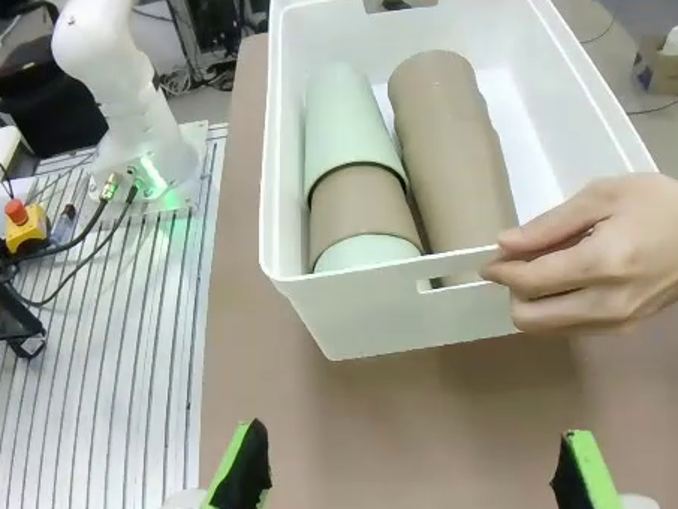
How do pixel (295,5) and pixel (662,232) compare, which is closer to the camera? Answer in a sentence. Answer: It's pixel (662,232).
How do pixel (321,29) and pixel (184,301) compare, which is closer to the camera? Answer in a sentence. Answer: It's pixel (321,29).
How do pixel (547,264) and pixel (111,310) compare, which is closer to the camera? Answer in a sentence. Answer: It's pixel (547,264).
